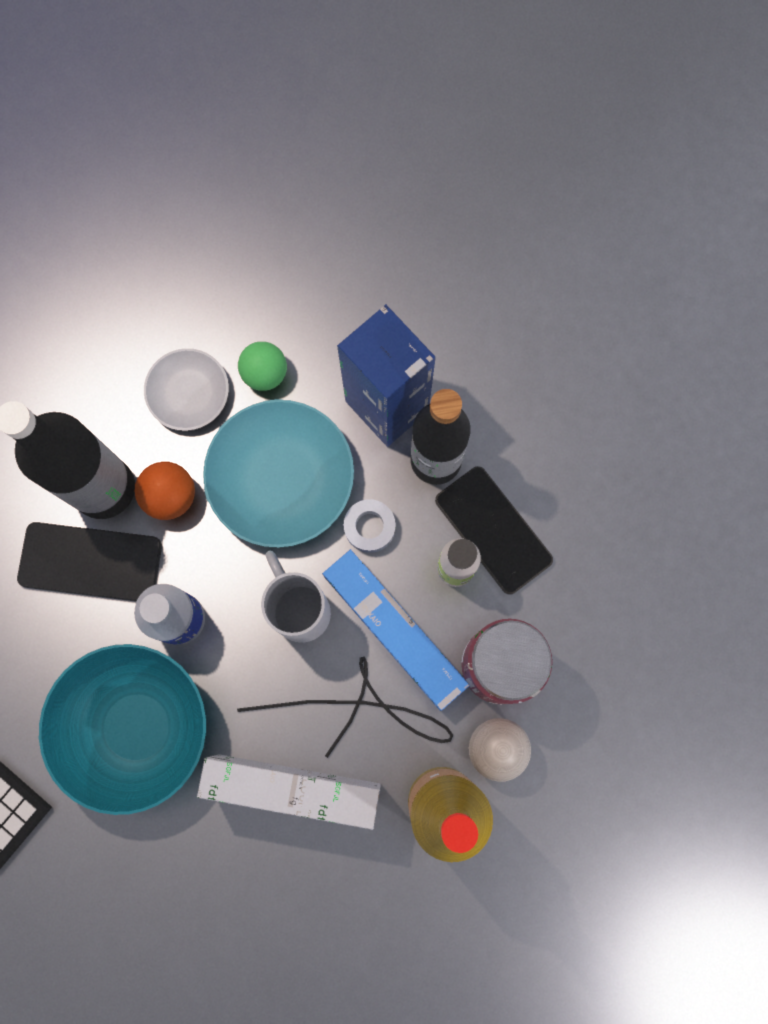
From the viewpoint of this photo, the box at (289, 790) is 3.6 feet away.
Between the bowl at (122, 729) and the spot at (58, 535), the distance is 0.8 feet.
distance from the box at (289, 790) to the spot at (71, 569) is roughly 1.2 feet
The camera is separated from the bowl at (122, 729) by 3.9 feet.
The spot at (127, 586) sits 4.0 feet from the camera.
